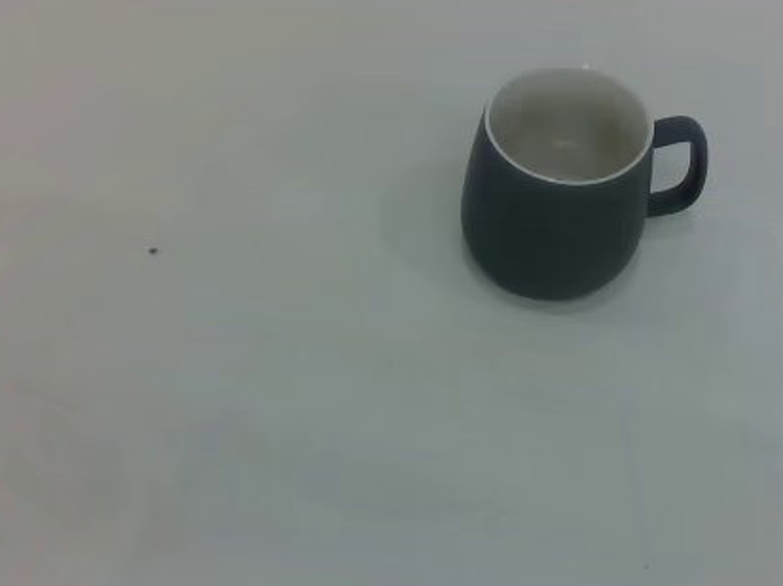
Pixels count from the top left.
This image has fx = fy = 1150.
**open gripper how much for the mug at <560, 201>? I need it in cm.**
9.3 cm

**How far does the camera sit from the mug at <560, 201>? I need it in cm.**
51.7 cm

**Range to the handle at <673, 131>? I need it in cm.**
59.0 cm

